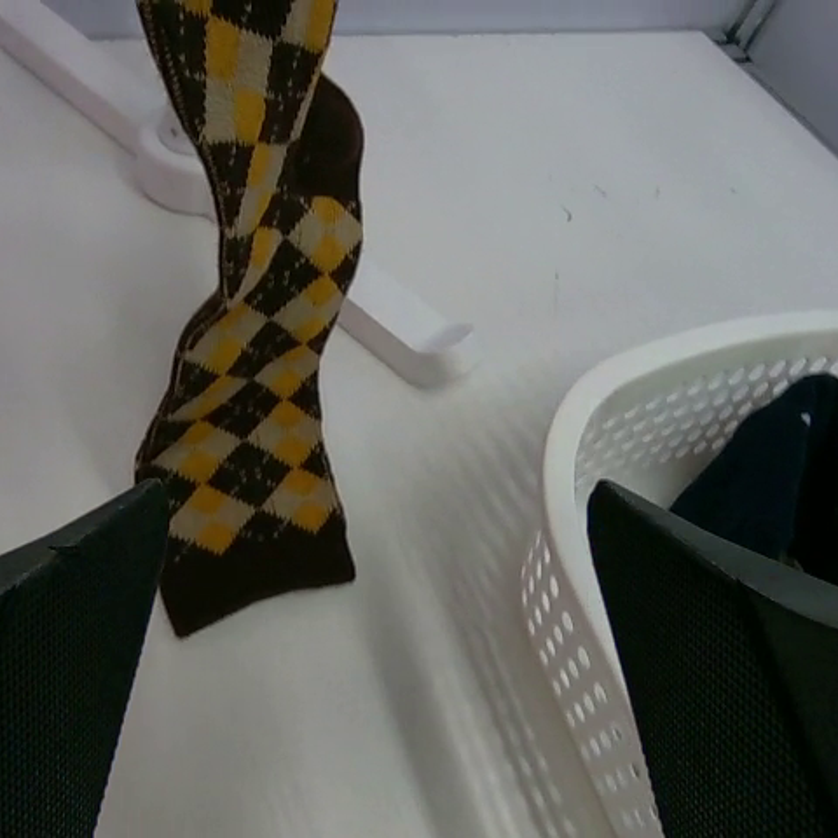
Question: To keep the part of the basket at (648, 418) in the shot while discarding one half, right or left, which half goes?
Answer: Left.

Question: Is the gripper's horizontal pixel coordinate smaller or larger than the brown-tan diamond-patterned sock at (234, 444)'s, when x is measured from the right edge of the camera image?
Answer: Smaller.

